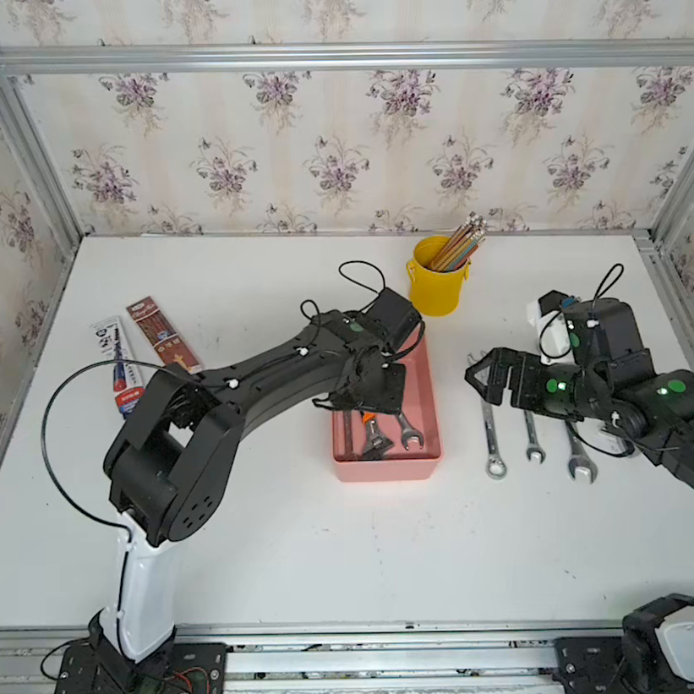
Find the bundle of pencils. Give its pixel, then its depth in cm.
(467, 234), 101.0 cm
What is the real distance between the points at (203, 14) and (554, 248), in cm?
77.9
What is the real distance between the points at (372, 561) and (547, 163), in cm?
77.0
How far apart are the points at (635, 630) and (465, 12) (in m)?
0.857
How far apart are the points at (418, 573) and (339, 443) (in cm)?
21.2
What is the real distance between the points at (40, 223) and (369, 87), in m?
0.665
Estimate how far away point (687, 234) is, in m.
1.208
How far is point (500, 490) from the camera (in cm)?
91.1
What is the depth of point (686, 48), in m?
0.973
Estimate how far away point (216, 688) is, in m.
0.733
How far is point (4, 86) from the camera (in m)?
0.972
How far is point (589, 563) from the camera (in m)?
0.842
